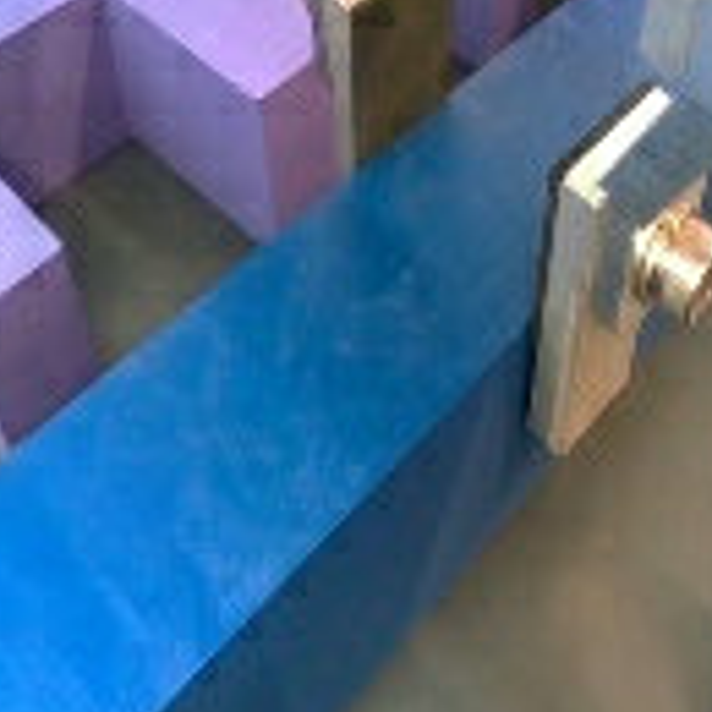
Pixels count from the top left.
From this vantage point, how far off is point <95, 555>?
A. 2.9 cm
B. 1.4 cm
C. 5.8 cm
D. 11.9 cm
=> D
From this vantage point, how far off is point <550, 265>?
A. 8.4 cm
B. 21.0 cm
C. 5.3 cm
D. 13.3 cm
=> D
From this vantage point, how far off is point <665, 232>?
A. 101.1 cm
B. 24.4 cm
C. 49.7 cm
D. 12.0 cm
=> D
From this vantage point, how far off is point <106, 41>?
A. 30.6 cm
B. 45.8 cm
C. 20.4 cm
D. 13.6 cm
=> C
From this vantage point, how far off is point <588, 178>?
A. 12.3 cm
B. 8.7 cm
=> A
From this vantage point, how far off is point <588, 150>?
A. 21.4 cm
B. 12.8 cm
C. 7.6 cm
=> B
